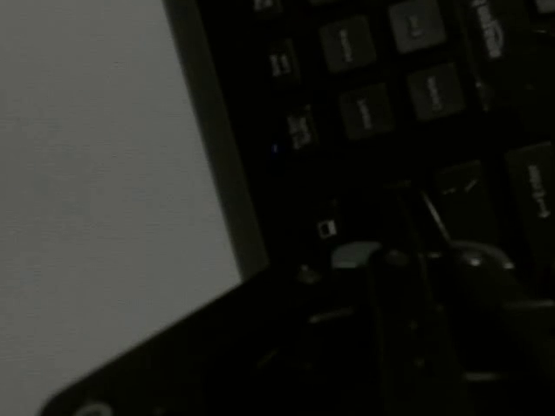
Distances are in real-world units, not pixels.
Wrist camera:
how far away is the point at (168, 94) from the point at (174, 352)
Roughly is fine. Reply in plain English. The vector from the point at (174, 352) to the point at (168, 94) has a length of 12 cm.
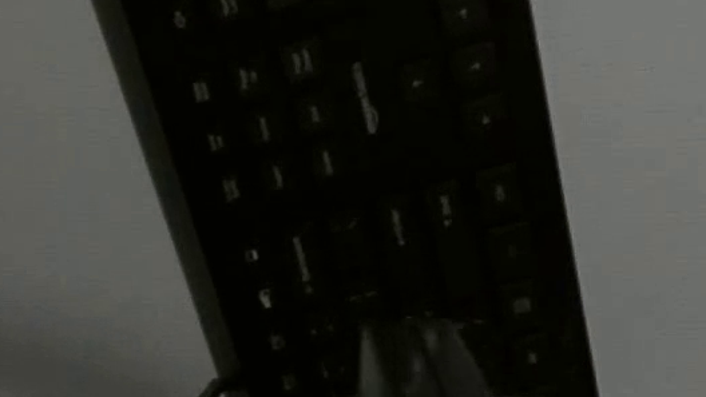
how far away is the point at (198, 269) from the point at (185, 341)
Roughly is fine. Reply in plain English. The vector from the point at (185, 341) to the point at (198, 269) has a length of 3 cm.
